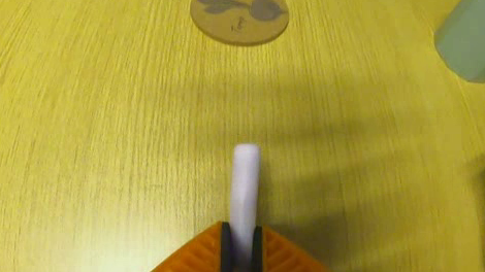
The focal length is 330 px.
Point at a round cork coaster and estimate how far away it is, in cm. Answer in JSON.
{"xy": [239, 11], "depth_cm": 26.6}
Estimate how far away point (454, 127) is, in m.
0.237
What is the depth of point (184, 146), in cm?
19.8
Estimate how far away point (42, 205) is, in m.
0.161
